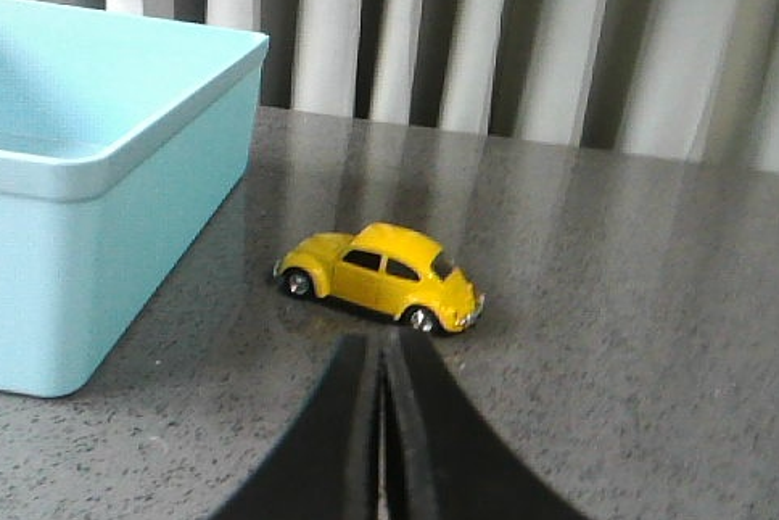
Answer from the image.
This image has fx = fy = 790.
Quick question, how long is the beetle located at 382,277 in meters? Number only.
0.107
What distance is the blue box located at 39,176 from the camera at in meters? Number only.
0.273
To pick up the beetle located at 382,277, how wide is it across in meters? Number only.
0.047
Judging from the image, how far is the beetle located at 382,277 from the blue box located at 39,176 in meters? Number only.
0.182
